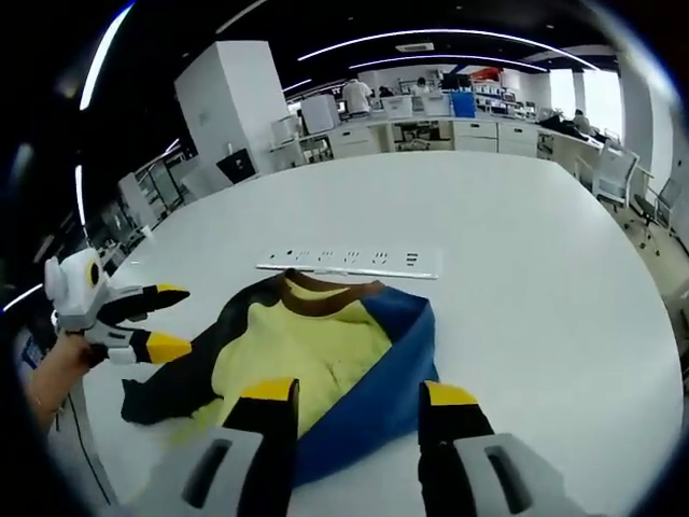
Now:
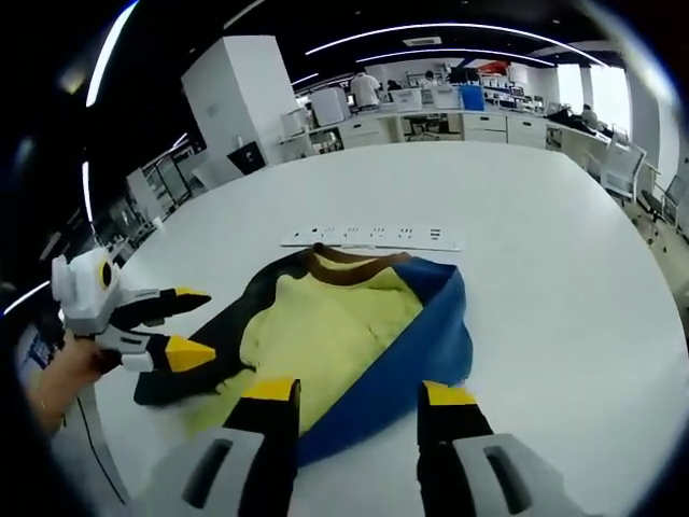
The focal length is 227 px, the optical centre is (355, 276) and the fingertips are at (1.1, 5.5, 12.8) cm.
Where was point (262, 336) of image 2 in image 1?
[233, 366]
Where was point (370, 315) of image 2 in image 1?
[339, 350]
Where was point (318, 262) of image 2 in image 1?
[289, 289]
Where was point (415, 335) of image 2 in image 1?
[382, 374]
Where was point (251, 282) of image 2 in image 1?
[225, 308]
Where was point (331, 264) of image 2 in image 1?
[302, 292]
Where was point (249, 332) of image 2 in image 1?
[221, 361]
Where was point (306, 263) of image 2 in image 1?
[278, 290]
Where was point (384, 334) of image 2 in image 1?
[346, 377]
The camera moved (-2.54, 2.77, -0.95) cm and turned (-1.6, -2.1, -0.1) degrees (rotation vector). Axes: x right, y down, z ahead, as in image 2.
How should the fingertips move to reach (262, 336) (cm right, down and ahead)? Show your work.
Match in image 1: (233, 366)
Lens distortion: too large to triangulate
Depth by eye ≈ 20.5 cm
Right of the camera ≈ -9.2 cm
Down from the camera ≈ 5.9 cm
Offset = (right, down, depth) − fingertips = (-9.2, 5.9, 20.5) − (1.1, 5.5, 12.8) = (-10.3, 0.4, 7.7) cm
If I closed now, would that point be between the fingertips? no
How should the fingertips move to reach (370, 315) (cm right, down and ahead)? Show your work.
Match in image 1: (339, 350)
Lens distortion: too large to triangulate
Depth by eye ≈ 22.6 cm
Right of the camera = (x − centre x) × depth ÷ focal length = (370 − 355) × 22.6 ÷ 227 = 1.5 cm
Down from the camera = (y − centre y) × depth ÷ focal length = (315 − 276) × 22.6 ÷ 227 = 3.9 cm
Offset = (right, down, depth) − fingertips = (1.5, 3.9, 22.6) − (1.1, 5.5, 12.8) = (0.4, -1.6, 9.8) cm
If I closed now, would that point be between the fingertips? no
